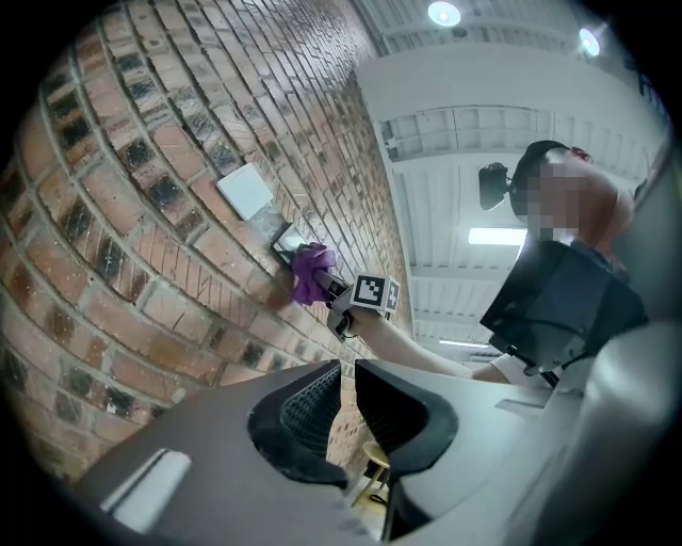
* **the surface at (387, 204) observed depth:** 108.3 cm.
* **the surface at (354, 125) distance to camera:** 63.2 cm.
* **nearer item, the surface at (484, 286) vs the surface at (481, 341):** The surface at (484, 286).
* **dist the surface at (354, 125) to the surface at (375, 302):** 86.2 cm.
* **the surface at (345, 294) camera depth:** 31.1 cm.
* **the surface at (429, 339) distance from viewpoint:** 352.7 cm.
